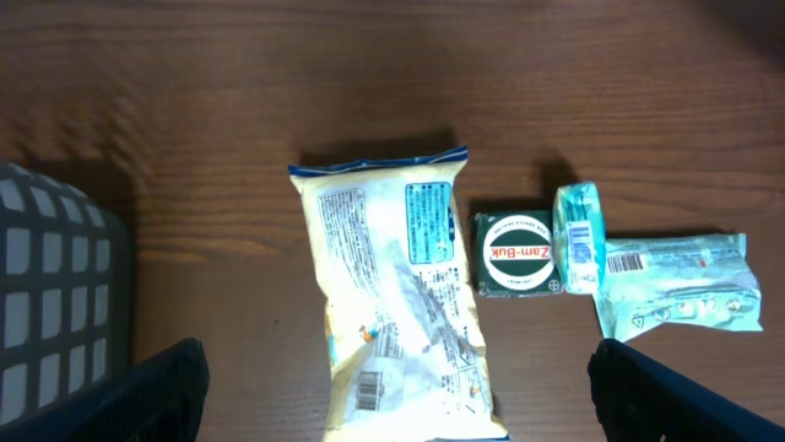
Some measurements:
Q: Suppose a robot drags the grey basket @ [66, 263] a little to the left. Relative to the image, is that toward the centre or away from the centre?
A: away from the centre
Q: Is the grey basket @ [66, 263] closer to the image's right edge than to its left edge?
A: no
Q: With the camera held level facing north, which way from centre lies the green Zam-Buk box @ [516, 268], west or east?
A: east
